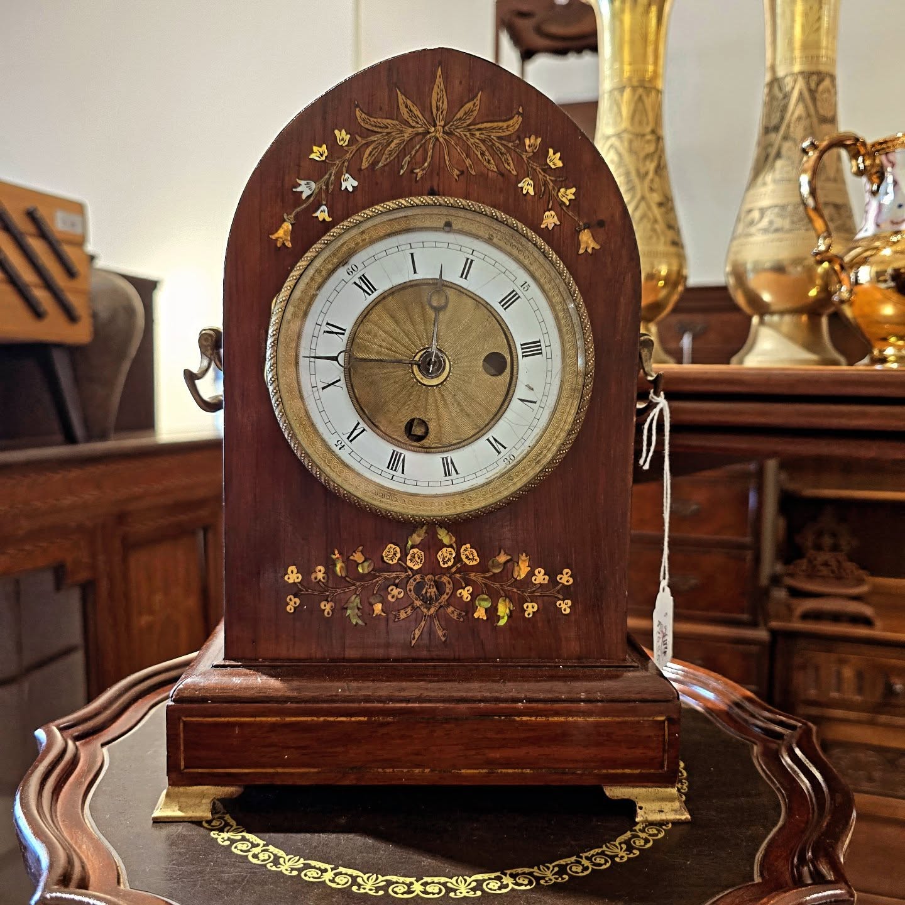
| distance camera to the sunburst engraved dial at (x=431, y=358) | 0.496 meters |
| direct distance the paper price tag at (x=662, y=626)–the brass bracket foot at (x=190, y=803) | 0.212 meters |
| Euclidean distance the white string on tag at (x=662, y=591) to the sunburst engraved dial at (x=431, y=358) | 0.148 meters |
| the wooden stand at (x=422, y=728) z-depth | 0.486 meters |
| camera range to the wooden clock case at (x=296, y=521) | 0.501 meters |
| viewer distance to pixel (x=396, y=440) | 0.500 meters |
